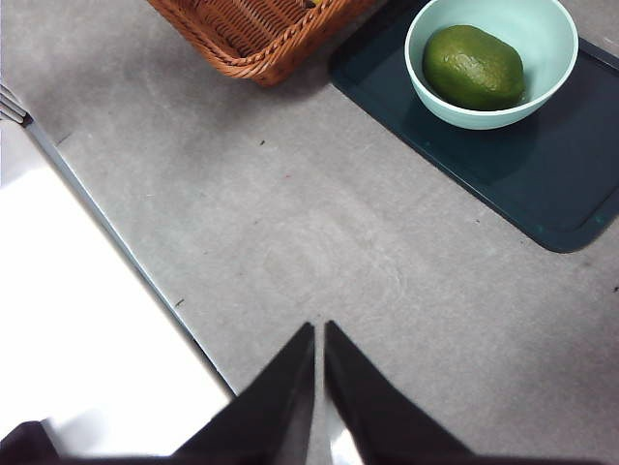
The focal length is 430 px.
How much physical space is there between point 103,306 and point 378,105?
0.294 m

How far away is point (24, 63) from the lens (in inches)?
19.33

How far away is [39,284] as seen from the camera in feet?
1.286

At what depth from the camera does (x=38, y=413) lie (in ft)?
1.155

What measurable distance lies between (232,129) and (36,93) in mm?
238

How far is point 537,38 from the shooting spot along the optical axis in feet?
1.118

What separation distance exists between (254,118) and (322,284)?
17.2 centimetres

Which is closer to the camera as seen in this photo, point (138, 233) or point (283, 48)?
point (283, 48)

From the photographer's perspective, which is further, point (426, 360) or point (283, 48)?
point (283, 48)

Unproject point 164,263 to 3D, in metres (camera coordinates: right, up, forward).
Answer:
(-0.131, -0.027, 0.377)

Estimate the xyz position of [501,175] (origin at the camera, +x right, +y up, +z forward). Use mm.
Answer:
(145, 43, 344)

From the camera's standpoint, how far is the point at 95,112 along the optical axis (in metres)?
0.447

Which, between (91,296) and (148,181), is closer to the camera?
(91,296)

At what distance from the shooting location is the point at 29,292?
39.1cm

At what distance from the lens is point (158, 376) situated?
345 millimetres

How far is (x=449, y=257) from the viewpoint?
33.4 cm

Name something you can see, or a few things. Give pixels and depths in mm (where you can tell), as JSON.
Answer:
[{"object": "avocado", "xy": [474, 66], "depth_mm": 326}, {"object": "teal bowl", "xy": [426, 87]}]

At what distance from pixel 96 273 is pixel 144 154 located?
0.119m
